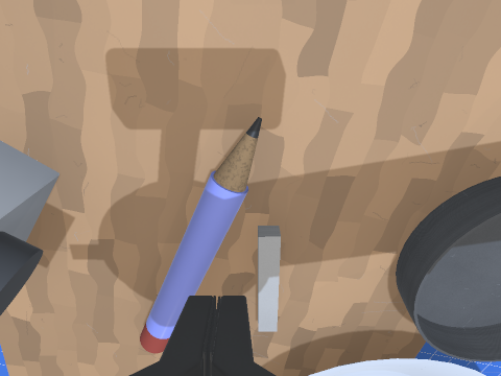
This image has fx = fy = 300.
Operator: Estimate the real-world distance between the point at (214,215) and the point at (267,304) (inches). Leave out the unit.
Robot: 2.5
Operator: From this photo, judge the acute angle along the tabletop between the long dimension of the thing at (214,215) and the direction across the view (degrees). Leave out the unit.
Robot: 65
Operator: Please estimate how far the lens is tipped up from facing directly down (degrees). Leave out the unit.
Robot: 27
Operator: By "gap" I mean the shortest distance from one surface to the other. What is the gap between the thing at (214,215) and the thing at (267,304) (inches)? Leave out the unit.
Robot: 0.6
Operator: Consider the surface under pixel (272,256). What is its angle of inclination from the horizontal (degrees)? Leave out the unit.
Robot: 0
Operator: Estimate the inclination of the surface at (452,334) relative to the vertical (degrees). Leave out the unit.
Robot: 4
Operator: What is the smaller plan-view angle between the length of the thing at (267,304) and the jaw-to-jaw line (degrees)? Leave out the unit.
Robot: 89
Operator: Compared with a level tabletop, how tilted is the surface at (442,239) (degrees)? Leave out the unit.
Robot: 88
